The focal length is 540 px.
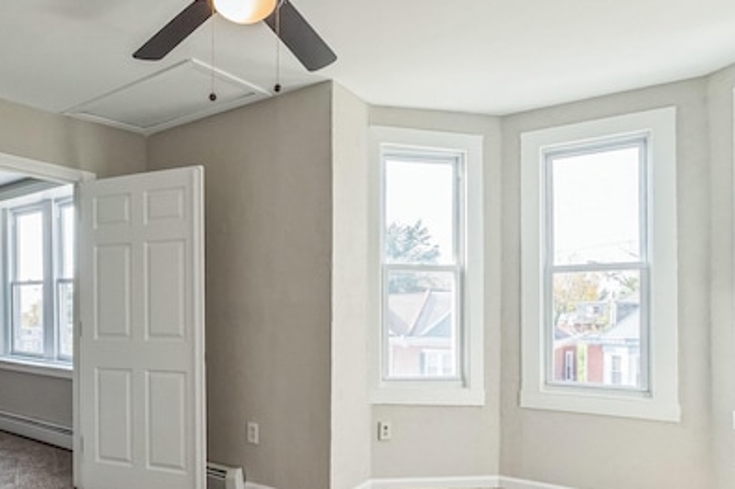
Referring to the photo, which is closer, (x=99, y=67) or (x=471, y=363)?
(x=99, y=67)

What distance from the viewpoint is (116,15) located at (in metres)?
2.38

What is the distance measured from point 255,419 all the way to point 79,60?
230cm

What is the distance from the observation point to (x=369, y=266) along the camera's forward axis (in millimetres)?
3595

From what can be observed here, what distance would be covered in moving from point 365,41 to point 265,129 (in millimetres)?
923

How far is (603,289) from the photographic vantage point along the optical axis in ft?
11.9

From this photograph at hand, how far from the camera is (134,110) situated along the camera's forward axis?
350 centimetres

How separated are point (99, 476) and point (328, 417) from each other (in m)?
1.59

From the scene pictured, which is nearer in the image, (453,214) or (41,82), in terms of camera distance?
(41,82)

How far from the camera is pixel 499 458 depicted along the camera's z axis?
3.68 metres

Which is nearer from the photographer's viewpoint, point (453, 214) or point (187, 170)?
point (187, 170)

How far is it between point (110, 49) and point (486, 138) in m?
2.42

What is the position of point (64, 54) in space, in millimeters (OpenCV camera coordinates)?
(-1571, -980, 2681)

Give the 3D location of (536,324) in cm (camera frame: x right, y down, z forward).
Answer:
(108, 54, 368)

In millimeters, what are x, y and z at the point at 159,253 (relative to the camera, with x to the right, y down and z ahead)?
(-1307, 57, 3209)

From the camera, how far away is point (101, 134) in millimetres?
3682

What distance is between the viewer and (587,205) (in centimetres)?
374

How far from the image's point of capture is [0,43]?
2.51 m

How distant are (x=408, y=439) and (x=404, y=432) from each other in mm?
57

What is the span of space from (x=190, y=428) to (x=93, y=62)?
2127 mm

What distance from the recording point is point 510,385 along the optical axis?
3.69m
